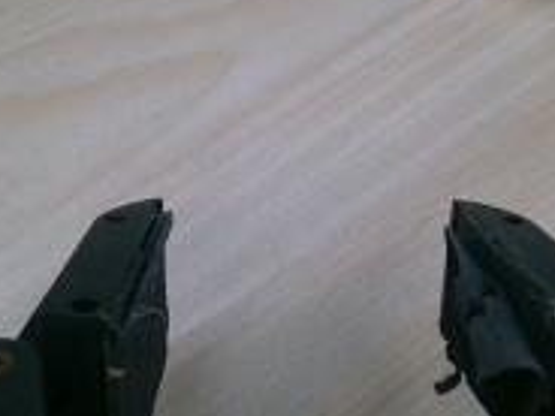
### Need depth of the point at (414, 302) from the camera. Answer in a sentence.
The point at (414, 302) appears at a camera distance of 5.0 inches.

### At what distance from the camera does the point at (333, 312) appear? Answer in a sentence.
The estimated depth of the point at (333, 312) from the camera is 4.9 inches.

### Depth estimate for the point at (275, 363), please. Answer in a sentence.
The camera sees the point at (275, 363) at a depth of 4.6 inches.

### What distance separates the point at (107, 399) from the camera? Answer in a sentence.
In this image, the depth of the point at (107, 399) is roughly 2.7 inches.

### What distance is there between the point at (505, 191) and the point at (107, 399)? Answer in a sentence.
In the real scene, the point at (505, 191) and the point at (107, 399) are separated by 4.0 inches, point to point.

### 4.2 inches — is the point at (505, 191) closer than that to the camera? Answer yes or no.
No.

### Along the viewing direction, how far away is the point at (324, 251)? Answer in a sentence.
Looking through the camera, the point at (324, 251) is about 5.1 inches away.

